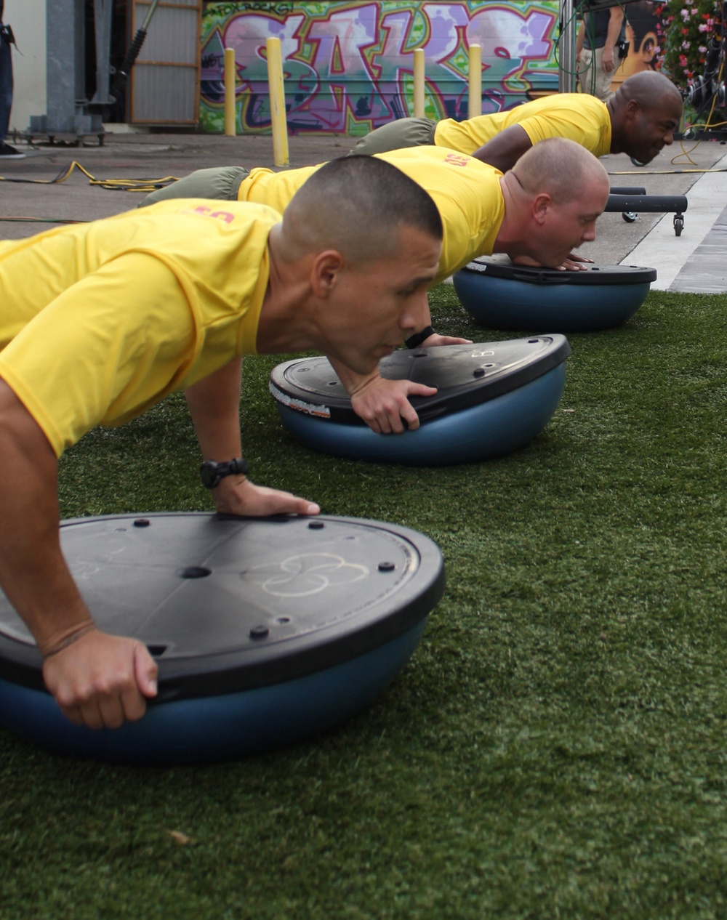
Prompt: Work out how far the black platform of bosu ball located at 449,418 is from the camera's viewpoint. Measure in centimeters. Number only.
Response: 352.8

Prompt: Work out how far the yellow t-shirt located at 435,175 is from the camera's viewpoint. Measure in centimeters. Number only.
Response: 386.2

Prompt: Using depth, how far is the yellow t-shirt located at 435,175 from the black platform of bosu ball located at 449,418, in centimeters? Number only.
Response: 69.3

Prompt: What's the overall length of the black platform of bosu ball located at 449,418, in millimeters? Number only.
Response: 647

